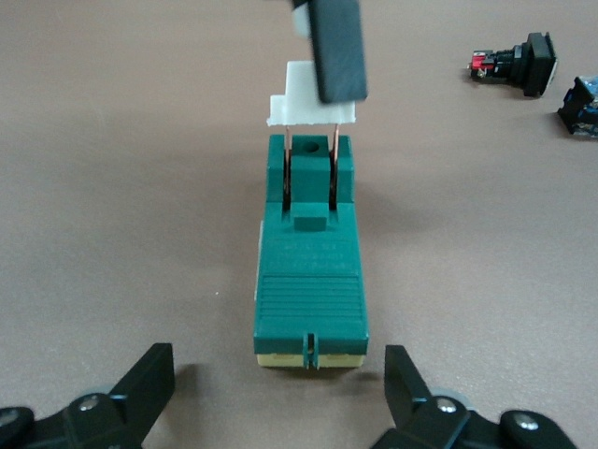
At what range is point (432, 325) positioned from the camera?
16.5 cm

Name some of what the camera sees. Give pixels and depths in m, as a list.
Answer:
- load switch (307, 272): 0.148 m

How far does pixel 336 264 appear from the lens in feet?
0.493

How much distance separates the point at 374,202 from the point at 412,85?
0.506ft

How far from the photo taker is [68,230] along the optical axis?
20.1 cm

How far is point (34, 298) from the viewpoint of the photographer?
17.2 centimetres

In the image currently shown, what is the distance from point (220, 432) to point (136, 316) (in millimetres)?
66

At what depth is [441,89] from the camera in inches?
12.15

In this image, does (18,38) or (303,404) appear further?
(18,38)

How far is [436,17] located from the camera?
42.0 cm

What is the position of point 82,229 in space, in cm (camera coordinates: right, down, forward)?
(-12.3, 0.1, 20.1)

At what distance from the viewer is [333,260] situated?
0.151 meters

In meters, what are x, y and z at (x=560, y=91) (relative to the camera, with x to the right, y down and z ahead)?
(0.222, -0.118, 0.309)

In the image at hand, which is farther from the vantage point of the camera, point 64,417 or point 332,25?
point 332,25

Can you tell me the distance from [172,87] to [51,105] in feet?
0.309

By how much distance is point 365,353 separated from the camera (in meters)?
0.136

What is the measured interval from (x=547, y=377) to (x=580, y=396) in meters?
0.012

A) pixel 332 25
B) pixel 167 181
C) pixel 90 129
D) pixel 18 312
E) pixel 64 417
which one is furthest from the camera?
pixel 90 129
